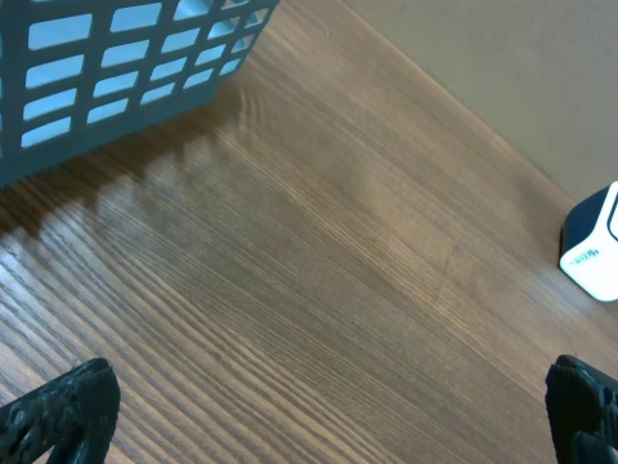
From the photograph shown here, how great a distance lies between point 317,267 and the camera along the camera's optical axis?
0.33m

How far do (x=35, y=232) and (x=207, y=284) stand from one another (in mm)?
102

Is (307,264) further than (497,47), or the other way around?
(497,47)

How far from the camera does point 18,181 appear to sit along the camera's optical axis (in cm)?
25.9

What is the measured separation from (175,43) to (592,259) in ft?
1.59

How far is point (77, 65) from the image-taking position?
0.22 metres

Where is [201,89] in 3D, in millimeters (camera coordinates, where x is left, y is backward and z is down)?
(85, -339, -114)

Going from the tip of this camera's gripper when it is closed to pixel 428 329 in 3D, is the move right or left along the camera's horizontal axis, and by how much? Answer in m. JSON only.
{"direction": "right", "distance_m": 0.095}

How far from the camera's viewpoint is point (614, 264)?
45.7cm

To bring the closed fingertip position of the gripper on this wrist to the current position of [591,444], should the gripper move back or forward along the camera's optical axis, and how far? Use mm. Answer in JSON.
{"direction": "back", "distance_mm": 21}

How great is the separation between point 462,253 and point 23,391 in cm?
36.7

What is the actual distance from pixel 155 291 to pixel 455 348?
24.2 centimetres

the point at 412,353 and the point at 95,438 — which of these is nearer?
the point at 95,438

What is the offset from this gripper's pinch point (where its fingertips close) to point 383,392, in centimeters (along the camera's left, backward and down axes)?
(-4.8, -19.9, 8.0)

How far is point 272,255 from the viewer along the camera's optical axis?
313 millimetres

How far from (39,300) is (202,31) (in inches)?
7.42

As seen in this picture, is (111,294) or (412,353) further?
(412,353)

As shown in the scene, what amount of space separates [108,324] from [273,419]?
110mm

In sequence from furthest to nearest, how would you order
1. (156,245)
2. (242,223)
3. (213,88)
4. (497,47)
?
(497,47)
(213,88)
(242,223)
(156,245)

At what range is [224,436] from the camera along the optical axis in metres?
0.23

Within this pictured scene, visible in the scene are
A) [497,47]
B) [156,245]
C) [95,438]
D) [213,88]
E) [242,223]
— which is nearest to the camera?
[95,438]

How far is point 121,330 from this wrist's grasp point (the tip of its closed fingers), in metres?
0.18

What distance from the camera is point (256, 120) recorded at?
1.254 feet

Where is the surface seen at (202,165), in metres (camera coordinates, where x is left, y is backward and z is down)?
(0.081, -0.328, -0.051)

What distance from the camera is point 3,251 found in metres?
0.24

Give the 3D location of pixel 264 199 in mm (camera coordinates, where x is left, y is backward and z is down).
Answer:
(35, -337, -26)

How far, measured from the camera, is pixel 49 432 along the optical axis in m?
0.07
